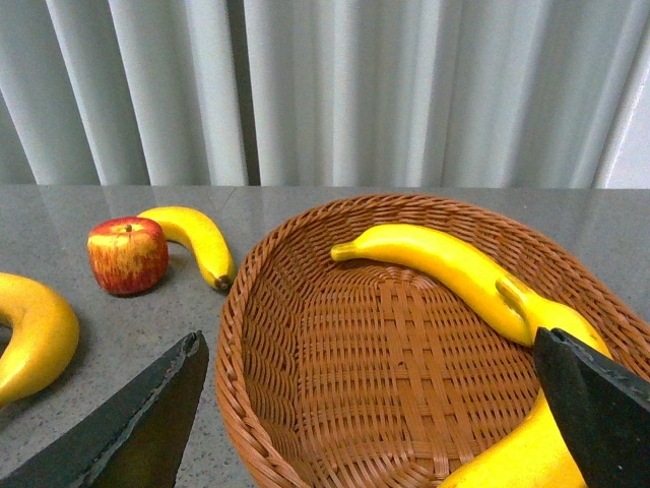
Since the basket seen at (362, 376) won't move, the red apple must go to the right in the image to meet it.
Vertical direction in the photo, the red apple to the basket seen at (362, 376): down.
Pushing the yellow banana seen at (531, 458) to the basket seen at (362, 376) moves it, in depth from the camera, farther
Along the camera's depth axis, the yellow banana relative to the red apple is closer.
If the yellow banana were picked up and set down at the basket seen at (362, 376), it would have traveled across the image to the left.
